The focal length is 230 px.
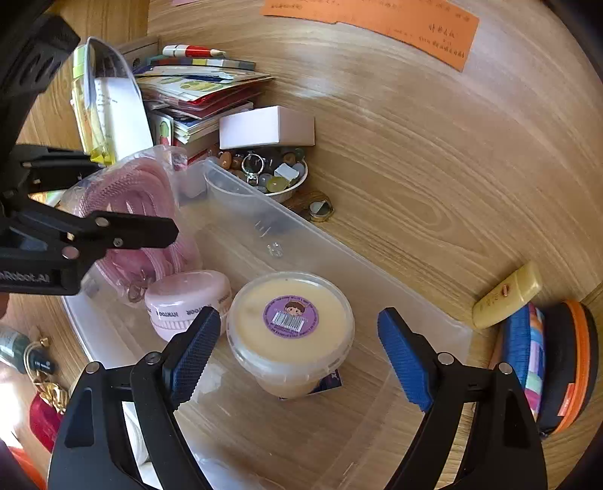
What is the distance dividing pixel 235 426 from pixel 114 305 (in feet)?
0.491

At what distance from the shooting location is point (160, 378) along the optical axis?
0.061m

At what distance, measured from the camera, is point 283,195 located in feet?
0.690

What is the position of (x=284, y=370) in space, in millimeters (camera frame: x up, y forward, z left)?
(-56, 99, 6)

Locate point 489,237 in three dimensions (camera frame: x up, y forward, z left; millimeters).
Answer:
(14, 189, -208)

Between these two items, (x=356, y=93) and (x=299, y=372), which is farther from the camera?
(x=356, y=93)

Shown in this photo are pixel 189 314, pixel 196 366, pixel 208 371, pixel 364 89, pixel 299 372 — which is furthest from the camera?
pixel 364 89

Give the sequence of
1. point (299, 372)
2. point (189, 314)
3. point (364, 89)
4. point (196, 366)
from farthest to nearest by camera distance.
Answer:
1. point (364, 89)
2. point (189, 314)
3. point (299, 372)
4. point (196, 366)

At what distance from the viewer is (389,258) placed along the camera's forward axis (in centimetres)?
25.4

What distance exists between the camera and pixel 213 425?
126mm

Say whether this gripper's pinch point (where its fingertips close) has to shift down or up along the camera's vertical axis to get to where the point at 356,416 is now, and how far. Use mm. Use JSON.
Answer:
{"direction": "down", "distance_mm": 94}

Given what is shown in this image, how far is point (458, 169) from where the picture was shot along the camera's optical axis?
172 mm

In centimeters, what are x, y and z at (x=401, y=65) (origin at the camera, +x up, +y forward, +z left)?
(16.1, 13.9, -9.0)

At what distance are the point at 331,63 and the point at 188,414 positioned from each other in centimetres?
32.4

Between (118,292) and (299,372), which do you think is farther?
(118,292)

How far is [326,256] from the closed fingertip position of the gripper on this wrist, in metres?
0.049

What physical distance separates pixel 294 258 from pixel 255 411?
0.424ft

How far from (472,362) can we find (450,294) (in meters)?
0.090

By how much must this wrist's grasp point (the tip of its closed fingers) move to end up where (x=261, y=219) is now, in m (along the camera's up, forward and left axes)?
(0.061, 0.057, 0.030)

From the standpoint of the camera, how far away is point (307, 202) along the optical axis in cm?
25.7

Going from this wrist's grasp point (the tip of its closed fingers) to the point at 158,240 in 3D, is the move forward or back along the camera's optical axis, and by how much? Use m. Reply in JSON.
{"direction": "back", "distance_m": 0.020}

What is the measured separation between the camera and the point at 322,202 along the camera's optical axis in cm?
26.7

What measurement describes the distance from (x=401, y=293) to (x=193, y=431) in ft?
0.584

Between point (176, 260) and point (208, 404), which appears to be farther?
point (176, 260)

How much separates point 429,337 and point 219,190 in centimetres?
21.3

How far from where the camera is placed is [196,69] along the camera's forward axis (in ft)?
0.552

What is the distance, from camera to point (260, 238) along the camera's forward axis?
23.3 centimetres
